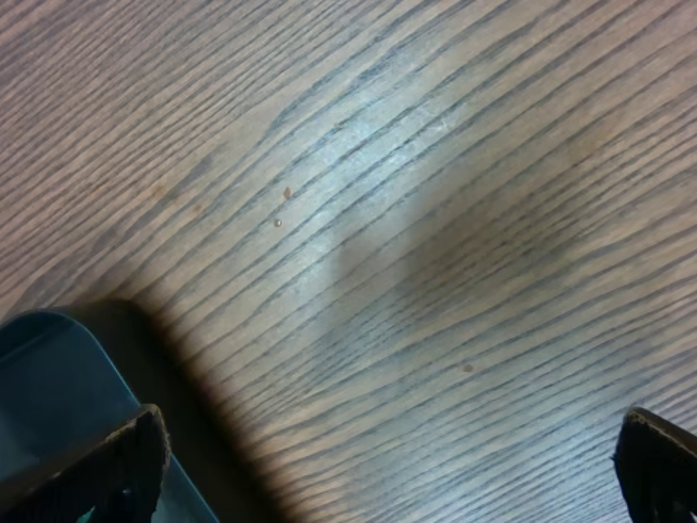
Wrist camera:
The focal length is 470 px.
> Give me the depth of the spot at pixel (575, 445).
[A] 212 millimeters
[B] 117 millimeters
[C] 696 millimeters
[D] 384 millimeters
A
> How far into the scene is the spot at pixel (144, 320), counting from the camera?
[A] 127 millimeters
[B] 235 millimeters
B
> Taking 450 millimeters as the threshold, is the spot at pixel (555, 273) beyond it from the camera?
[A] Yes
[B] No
B
